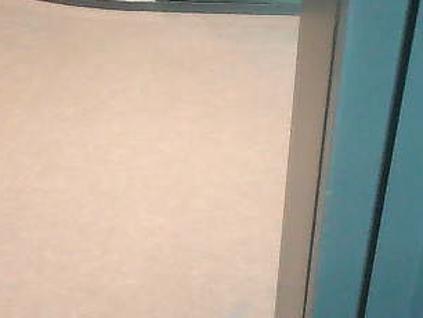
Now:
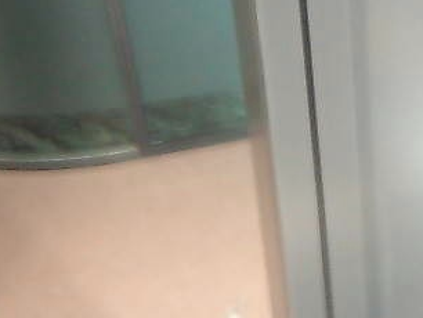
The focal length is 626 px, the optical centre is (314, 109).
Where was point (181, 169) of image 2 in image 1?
[198, 31]
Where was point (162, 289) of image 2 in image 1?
[157, 137]
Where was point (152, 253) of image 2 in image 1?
[153, 102]
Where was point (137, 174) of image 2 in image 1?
[151, 27]
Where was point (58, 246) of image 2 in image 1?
[56, 77]
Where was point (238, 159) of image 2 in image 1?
[260, 33]
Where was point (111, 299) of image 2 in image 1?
[102, 136]
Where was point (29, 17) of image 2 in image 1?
out of view
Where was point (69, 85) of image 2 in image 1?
out of view
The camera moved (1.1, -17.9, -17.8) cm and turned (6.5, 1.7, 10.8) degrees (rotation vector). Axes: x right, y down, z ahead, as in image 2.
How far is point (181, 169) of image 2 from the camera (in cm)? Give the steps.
Match in image 1: (198, 31)
Lens distortion: small
Corrected for the turn = (198, 31) rotated by (-6.5, -1.7, -10.8) degrees = (174, 127)
Shift in y = 127 − 169 = -42 px
Pixels from centre = 127 − 109 = 18 px
Depth = (focal length × move down − pixels from centre × move ahead) / shift = (626 × (-17.9) − 18 × (-17.8)) / (-42) = (-11205.4 − (-320.4)) / (-42) = -10885 / (-42) = 259.2 cm
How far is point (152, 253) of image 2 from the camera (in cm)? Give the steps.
Match in image 1: (153, 102)
Lens distortion: small
Corrected for the turn = (153, 102) rotated by (-6.5, -1.7, -10.8) degrees = (140, 206)
Shift in y = 206 − 253 = -47 px
Pixels from centre = 206 − 109 = 97 px
Depth = (focal length × move down − pixels from centre × move ahead) / shift = (626 × (-17.9) − 97 × (-17.8)) / (-47) = (-11205.4 − (-1726.6)) / (-47) = -9478.8 / (-47) = 201.7 cm
